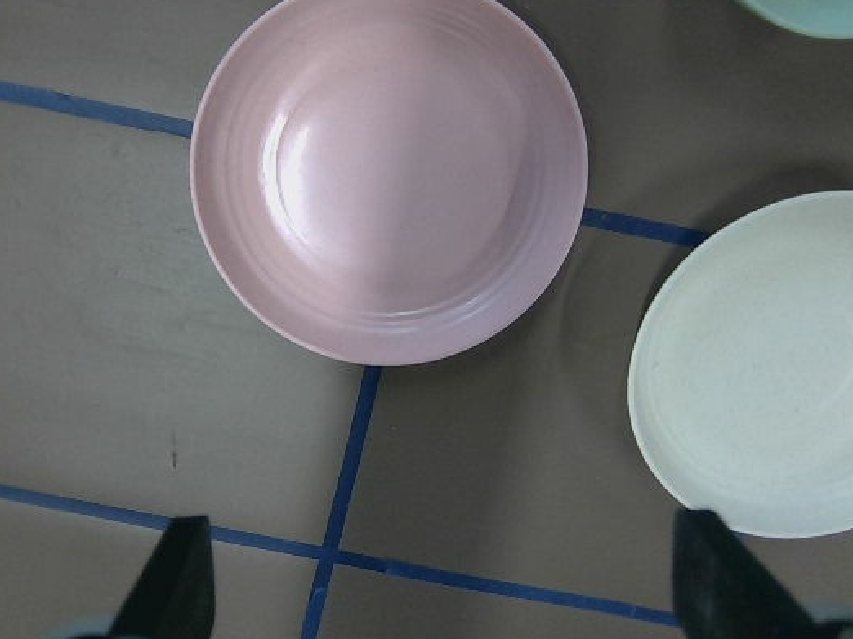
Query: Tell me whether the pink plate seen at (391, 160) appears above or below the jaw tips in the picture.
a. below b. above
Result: b
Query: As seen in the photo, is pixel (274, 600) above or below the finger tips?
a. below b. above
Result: a
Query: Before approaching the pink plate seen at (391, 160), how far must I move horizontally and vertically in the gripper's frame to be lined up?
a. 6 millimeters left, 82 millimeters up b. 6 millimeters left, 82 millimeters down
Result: a
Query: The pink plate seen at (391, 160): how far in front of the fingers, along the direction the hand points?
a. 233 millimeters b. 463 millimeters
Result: a
